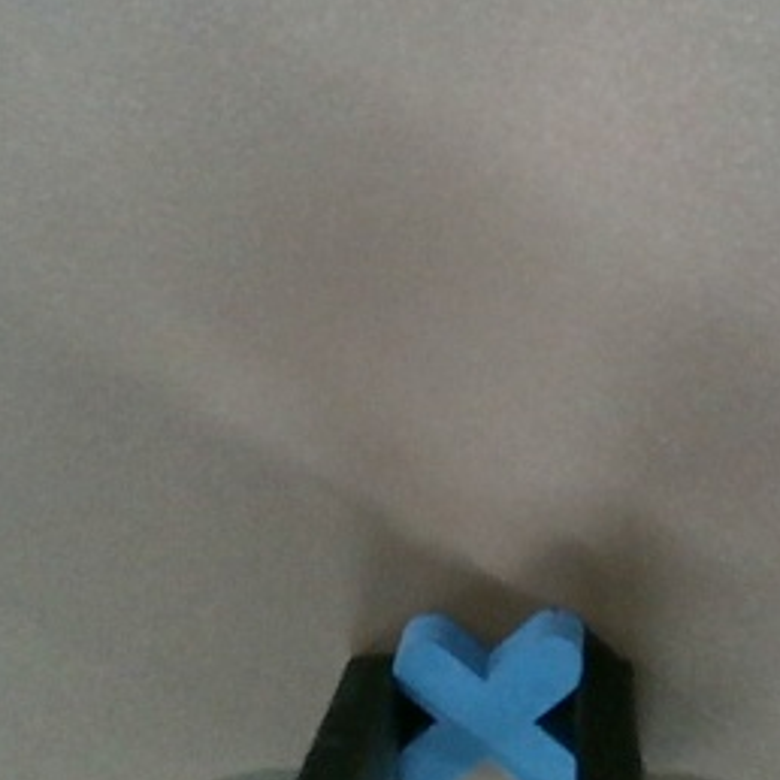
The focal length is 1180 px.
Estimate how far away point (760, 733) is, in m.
0.156
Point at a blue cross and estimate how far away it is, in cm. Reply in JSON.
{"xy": [488, 702], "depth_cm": 14.6}
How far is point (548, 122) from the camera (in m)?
0.138
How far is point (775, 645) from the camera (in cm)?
15.3
